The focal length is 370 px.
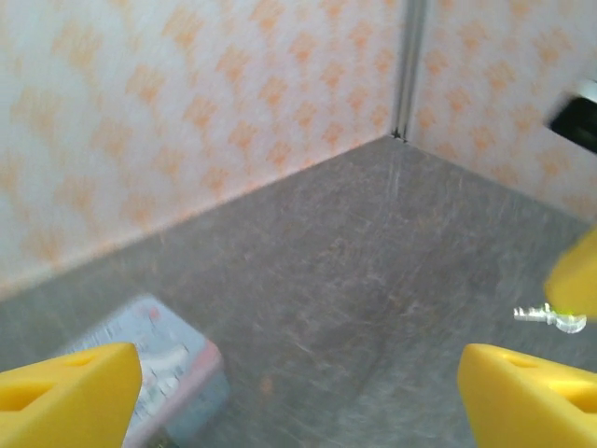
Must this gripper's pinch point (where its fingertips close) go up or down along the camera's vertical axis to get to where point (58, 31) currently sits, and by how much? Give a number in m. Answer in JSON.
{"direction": "up", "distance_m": 0.272}

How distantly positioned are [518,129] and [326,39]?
40.3cm

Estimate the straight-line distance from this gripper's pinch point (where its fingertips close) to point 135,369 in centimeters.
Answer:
4.2

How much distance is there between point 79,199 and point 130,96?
0.17 m

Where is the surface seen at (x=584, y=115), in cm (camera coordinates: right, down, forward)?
(15.3, -5.8, 19.2)

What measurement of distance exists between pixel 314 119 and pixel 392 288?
41.0 centimetres

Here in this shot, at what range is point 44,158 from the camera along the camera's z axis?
0.50 meters

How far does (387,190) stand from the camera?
68.1 cm

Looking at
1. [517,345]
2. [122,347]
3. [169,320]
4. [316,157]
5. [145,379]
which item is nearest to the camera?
[122,347]

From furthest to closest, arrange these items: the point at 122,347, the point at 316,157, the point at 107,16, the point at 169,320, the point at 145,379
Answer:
the point at 316,157
the point at 107,16
the point at 169,320
the point at 145,379
the point at 122,347

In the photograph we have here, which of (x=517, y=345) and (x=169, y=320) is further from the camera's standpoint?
(x=517, y=345)

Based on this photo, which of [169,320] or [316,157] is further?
[316,157]

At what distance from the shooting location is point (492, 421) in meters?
0.08

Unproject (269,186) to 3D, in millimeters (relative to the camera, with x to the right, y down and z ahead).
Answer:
(-48, -75, 714)

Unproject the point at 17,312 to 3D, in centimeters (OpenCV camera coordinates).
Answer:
(-37.5, 11.8, 49.2)

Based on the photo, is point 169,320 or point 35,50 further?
point 35,50

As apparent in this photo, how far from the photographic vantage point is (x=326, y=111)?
76.5 cm

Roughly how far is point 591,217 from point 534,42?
12.72 inches

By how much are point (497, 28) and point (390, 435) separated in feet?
2.28

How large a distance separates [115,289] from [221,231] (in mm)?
182

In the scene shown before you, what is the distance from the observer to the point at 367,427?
1.161 feet

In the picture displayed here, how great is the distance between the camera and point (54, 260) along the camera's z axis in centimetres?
56.2

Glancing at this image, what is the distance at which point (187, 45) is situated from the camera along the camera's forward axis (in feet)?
1.77

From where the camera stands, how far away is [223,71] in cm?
59.3

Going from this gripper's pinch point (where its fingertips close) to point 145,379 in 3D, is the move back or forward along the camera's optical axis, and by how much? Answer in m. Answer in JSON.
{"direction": "forward", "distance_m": 0.231}

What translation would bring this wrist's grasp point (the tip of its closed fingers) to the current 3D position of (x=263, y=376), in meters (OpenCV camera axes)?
(-0.035, 0.132, 0.308)

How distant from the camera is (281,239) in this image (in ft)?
1.92
